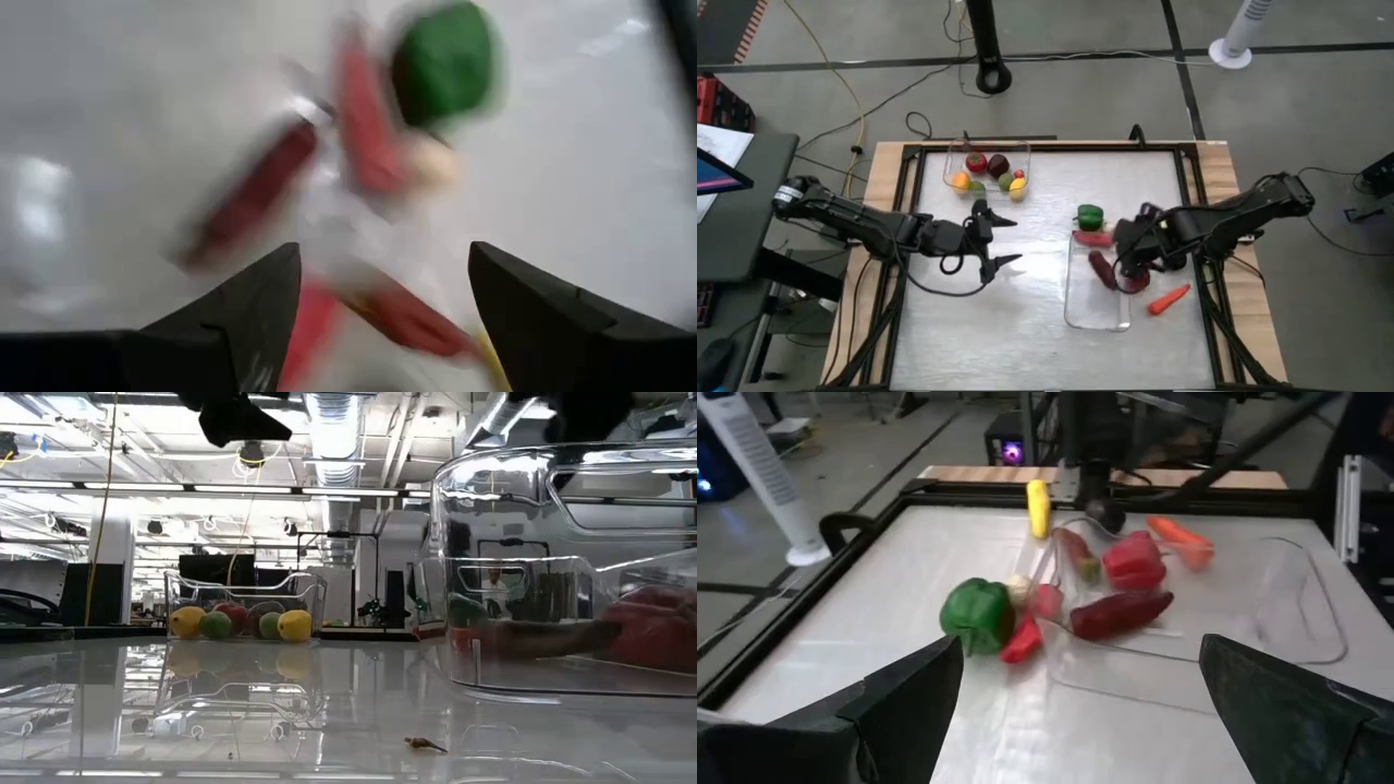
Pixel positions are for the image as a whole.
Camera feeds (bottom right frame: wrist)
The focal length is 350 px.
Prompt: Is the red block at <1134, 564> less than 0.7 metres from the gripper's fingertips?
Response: yep

